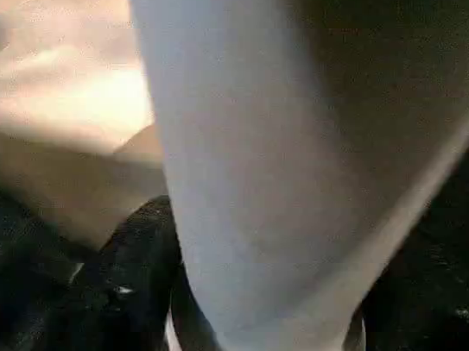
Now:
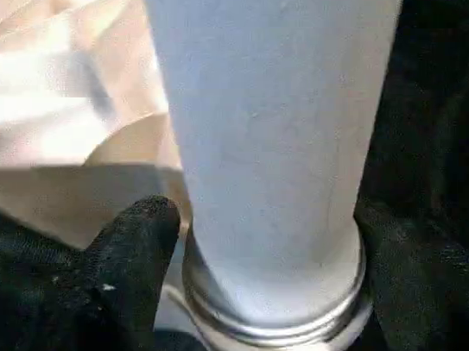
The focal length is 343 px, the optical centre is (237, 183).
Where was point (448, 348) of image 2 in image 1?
on the gripper
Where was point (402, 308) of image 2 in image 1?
on the gripper
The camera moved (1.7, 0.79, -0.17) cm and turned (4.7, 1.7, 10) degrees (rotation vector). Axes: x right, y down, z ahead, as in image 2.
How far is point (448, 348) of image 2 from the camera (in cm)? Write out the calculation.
In image 1: it moves with the camera, so can't triangulate
Depth by eye ≈ 6.3 cm
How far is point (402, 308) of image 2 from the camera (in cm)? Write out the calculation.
In image 1: it moves with the camera, so can't triangulate
Depth by eye ≈ 7.5 cm
